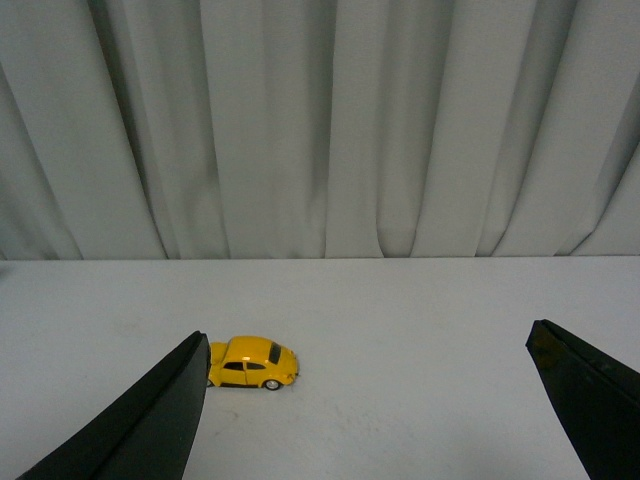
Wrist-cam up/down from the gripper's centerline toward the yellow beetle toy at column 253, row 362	Down.
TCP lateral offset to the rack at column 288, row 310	Rack not visible.
